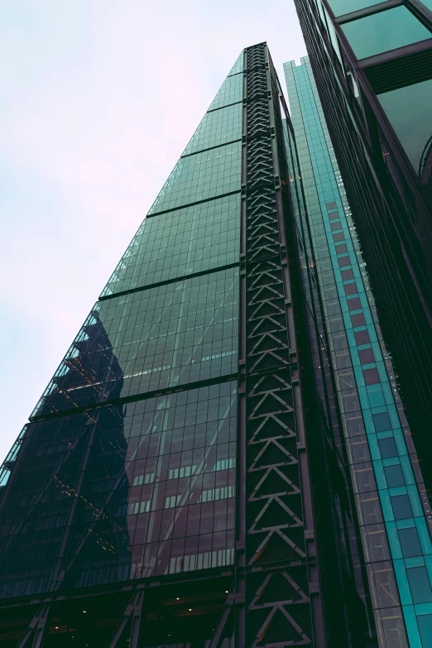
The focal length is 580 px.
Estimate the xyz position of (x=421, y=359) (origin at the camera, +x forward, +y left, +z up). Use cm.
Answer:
(2661, -946, -164)

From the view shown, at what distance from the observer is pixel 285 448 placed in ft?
146

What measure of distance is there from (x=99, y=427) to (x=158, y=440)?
714cm

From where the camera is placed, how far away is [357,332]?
62.0 m

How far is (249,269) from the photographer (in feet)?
211

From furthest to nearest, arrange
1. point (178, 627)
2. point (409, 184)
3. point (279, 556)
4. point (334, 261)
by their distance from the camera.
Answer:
point (334, 261) > point (178, 627) > point (279, 556) > point (409, 184)

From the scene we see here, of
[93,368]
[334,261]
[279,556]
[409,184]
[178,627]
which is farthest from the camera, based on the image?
[334,261]

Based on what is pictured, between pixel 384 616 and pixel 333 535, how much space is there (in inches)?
276

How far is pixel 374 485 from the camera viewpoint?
159 feet

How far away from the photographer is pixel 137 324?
64.0 metres

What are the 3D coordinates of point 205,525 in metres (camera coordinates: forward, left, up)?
(41.56, 0.74, -14.44)

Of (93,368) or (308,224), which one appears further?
(308,224)

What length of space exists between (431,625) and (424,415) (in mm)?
14023

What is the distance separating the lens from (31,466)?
51.5 metres

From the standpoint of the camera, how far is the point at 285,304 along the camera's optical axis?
57.4 m

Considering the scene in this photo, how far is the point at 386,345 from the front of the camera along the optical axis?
59.2 metres

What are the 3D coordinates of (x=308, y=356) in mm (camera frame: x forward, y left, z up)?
(57875, -9228, -3228)

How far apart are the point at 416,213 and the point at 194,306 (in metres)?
46.6

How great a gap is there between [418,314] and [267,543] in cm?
2362

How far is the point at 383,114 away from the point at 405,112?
116 cm

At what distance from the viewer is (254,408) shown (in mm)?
48781

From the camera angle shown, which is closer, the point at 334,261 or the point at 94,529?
the point at 94,529
